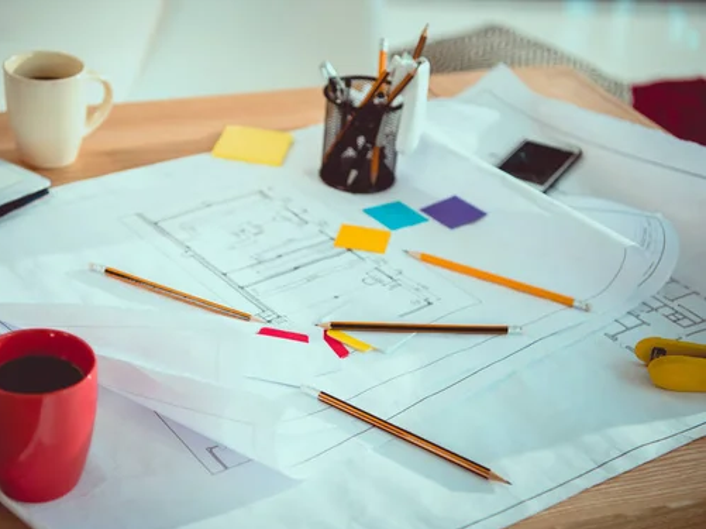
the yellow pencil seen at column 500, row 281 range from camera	114 cm
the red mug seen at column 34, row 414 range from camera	87 cm
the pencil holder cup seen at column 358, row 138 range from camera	124 cm
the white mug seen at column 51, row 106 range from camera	121 cm
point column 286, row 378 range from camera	101 cm
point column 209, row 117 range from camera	138 cm
